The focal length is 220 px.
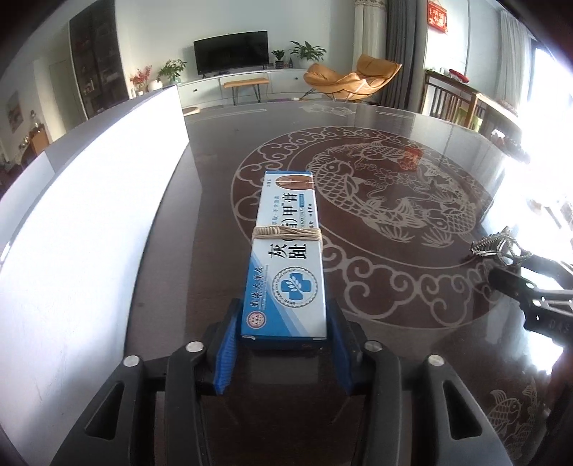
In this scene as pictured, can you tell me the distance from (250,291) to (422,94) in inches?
114.90

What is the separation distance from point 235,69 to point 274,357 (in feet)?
9.53

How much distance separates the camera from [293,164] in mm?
225

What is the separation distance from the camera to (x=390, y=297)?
126 millimetres

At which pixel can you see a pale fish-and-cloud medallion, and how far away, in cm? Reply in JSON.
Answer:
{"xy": [376, 201], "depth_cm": 18.6}

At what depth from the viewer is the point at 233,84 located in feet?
5.85

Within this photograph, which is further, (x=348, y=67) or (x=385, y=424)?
(x=348, y=67)

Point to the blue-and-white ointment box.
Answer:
[287,258]

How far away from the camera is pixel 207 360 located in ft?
0.22

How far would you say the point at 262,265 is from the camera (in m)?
0.12

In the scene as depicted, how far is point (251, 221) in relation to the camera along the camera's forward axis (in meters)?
0.17

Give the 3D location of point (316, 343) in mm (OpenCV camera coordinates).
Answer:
(18, 45, 98)

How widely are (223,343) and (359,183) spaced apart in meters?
0.19

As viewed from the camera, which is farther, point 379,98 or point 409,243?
point 379,98

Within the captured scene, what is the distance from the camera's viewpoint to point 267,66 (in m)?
1.95

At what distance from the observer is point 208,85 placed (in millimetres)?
1896

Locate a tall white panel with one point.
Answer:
(90, 222)

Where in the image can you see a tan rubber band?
(287,233)

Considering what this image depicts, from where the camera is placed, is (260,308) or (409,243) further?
(409,243)

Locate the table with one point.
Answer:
[412, 315]

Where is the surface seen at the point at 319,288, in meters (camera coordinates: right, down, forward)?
(0.020, 0.019, 0.109)

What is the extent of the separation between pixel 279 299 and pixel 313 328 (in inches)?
0.88
